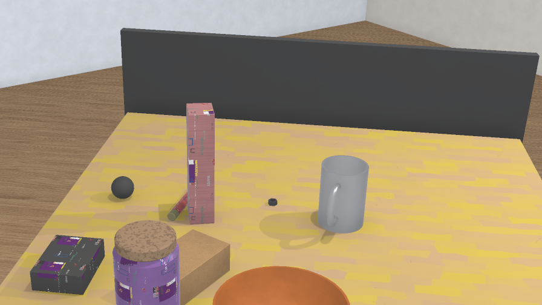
Q1. Between the jar at (146, 264) and the point at (349, 185), which is further from where the shot was taken?
A1. point at (349, 185)

Q2. When you look at this photo, can you tell me which of the two, the box at (68, 264) or the ball at (122, 187), is positioned farther away from the camera that took it?
A2. ball

Q3. How far does the camera sit from the mug at (342, 193)? (Unit: m) Digits only.
A3. 1.063

Q4. how far away is the point at (340, 183) from the camera in this shot
(Unit: m) Digits only.
A4. 1.057

Q5. Out of the point at (120, 196) and the point at (81, 253), which one is the farther away?
A5. point at (120, 196)

